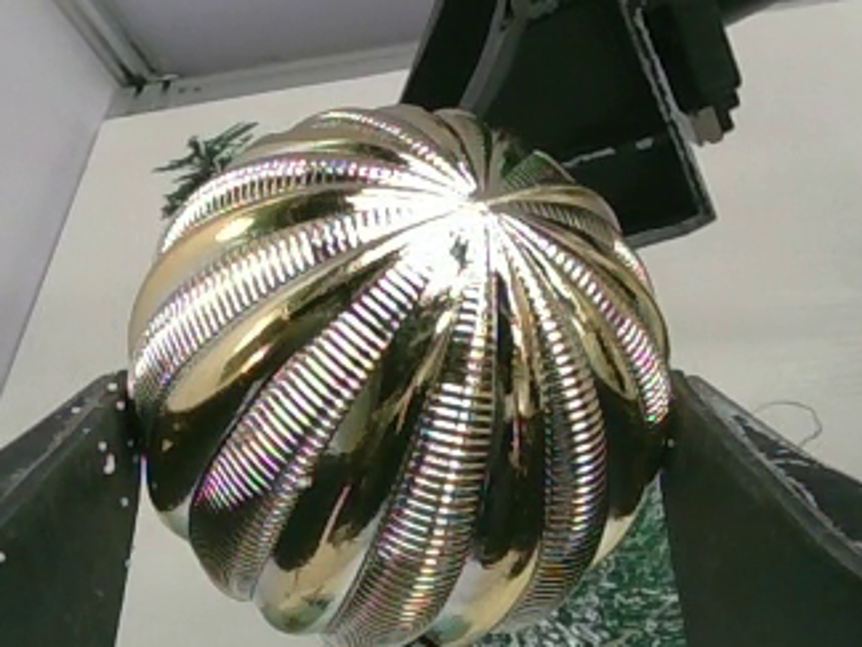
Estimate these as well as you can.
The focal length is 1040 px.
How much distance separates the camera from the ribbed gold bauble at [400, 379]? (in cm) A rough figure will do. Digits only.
12
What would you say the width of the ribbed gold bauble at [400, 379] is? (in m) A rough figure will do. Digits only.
0.07
